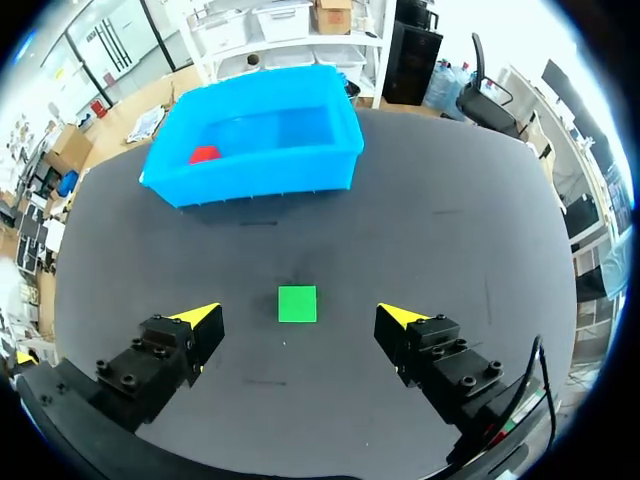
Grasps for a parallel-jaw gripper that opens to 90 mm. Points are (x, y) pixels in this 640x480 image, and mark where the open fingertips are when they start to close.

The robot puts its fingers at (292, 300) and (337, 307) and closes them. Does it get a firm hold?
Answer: No

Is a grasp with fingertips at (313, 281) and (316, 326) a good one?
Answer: Yes

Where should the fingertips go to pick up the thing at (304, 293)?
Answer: [[271, 305], [328, 305]]

